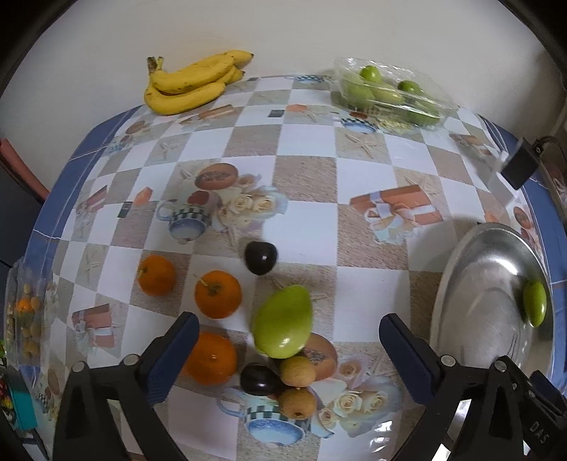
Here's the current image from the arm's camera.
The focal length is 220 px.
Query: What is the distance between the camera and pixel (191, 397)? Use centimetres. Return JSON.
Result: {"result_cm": 13.8}
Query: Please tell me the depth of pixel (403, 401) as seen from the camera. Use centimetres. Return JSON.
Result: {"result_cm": 12.6}
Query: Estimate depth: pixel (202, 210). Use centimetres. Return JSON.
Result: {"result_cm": 20.6}
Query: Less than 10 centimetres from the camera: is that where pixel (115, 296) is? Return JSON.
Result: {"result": false}
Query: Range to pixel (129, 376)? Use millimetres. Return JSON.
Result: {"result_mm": 52}
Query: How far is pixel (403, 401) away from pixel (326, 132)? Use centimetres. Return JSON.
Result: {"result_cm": 29.3}
